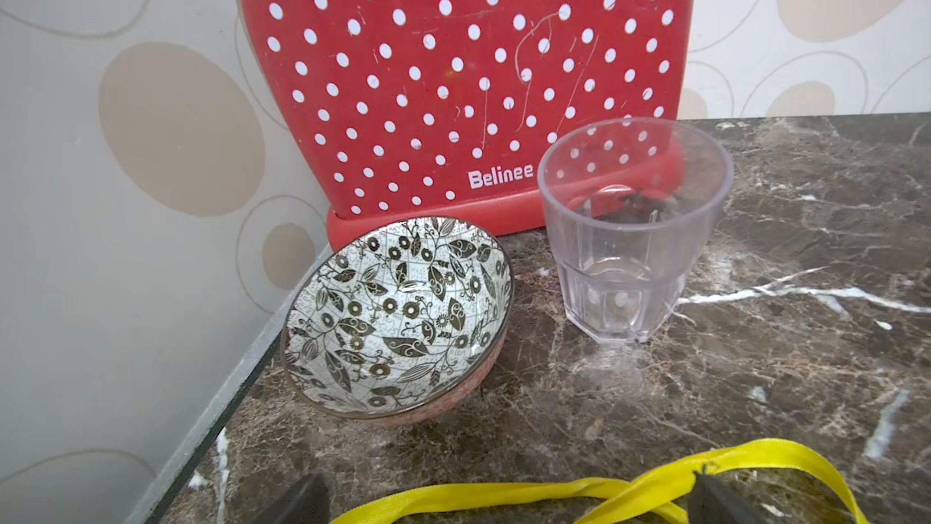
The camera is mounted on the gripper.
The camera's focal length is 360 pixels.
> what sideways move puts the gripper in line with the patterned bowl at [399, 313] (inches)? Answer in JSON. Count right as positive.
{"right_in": -2.7}
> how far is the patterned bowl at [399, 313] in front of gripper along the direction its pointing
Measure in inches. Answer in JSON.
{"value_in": 5.4}
